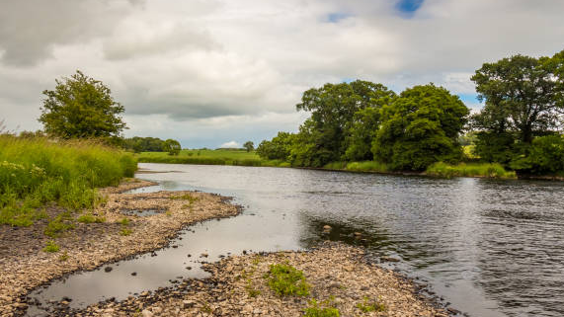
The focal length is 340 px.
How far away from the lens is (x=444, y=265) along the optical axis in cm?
1364

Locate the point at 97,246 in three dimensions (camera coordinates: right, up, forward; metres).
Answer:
(-7.60, -3.62, 14.01)

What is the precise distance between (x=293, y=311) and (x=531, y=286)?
8.50 metres

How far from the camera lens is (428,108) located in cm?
7123

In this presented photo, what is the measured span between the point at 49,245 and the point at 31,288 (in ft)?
12.1

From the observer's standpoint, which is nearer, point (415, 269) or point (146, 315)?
point (146, 315)

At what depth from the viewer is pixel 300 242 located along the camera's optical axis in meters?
17.1

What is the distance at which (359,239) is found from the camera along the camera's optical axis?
58.4ft

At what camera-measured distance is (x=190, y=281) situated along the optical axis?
11.1 metres

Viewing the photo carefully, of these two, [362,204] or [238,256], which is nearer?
[238,256]

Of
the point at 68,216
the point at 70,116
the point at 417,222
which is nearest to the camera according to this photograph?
the point at 68,216

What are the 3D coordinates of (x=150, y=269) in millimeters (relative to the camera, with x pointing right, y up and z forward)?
(-4741, -3998, 12262)

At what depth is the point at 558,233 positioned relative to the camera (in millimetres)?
18979

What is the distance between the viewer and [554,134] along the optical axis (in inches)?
2565

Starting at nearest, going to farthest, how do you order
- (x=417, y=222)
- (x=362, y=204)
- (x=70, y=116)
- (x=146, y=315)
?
(x=146, y=315) → (x=417, y=222) → (x=362, y=204) → (x=70, y=116)

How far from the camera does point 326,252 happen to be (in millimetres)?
15063

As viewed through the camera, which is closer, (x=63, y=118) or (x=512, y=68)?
(x=63, y=118)

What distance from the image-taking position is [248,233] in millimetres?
18576

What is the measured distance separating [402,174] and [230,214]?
191 ft

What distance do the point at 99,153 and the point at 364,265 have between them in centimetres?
2934

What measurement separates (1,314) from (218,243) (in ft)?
29.3

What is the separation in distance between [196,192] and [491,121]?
200 feet

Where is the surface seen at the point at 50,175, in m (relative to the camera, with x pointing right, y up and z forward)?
(-14.44, -1.05, 21.28)
